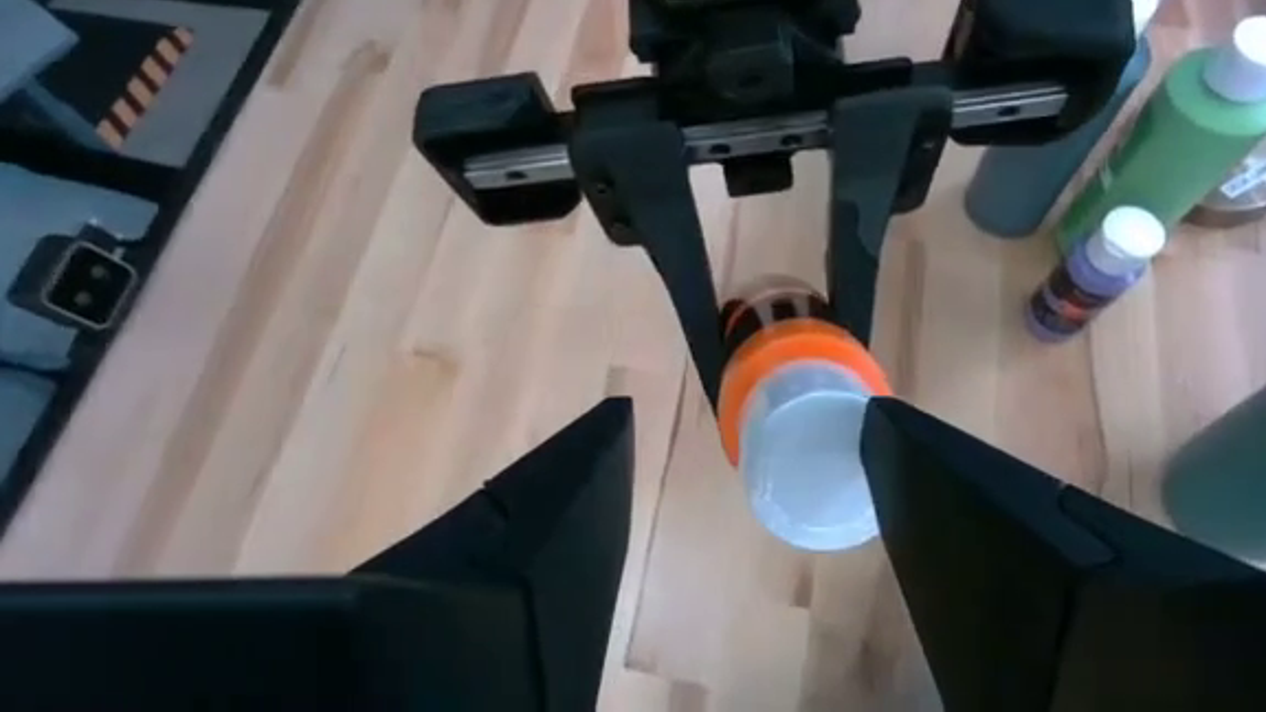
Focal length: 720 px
Panning which way, left or right, would carry the green bottle at pixel <1218, 104> out of view before it ever reaches the centre?
1: right
2: left
Answer: 2
Going sideways from the right border of the picture to the teal cup, would the path cross the grey bottle at pixel <1023, 174>'s horizontal position?
1: yes
2: no
Answer: 2
Would the small purple bottle at pixel <1102, 271> get closer to the centre if the camera's view shifted right?
1: no
2: yes
Answer: 2
Turned a quarter turn counterclockwise, would the green bottle at pixel <1218, 104> sit above the grey bottle at pixel <1023, 174> in the picture?
1: no
2: yes
Answer: 2
Poking the teal cup so it moves toward the image's vertical centre line: right or left side?
1: left
2: right
Answer: 2
